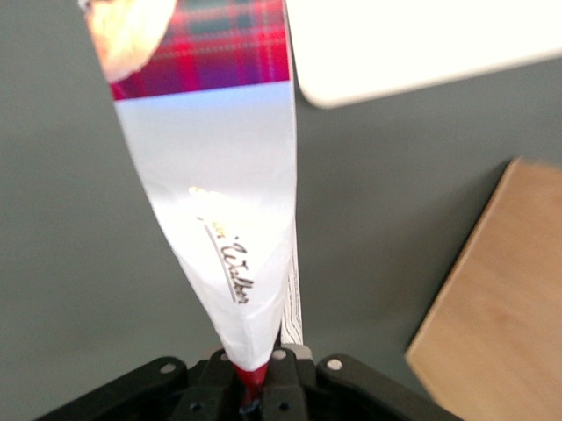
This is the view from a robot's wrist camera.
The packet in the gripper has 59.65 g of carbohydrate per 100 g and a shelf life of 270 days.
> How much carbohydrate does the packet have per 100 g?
59.65 g
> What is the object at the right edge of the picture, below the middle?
A light brown, wood-like board or block
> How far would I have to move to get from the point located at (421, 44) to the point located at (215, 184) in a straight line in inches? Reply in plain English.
They're about 15.2 in apart.
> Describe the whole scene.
A black gripper at the bottom holds the red end of a shortbread-style packet with a white middle and a red tartan section. Behind it is a plain grey surface, with a pale, round-cornered object at the top right and a light brown, wood-like piece at the right. The picture is somewhat blurry.
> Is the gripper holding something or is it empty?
Holding something
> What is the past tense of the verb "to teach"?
Taught
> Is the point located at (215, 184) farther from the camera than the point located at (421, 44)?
no
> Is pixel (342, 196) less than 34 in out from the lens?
yes
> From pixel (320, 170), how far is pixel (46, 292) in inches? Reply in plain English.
Close to 14.3 in.
